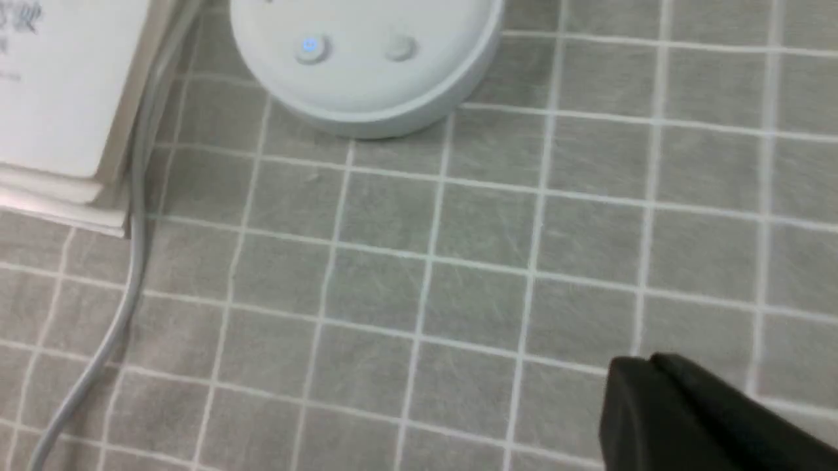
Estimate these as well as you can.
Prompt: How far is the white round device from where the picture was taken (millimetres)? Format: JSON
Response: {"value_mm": 272}

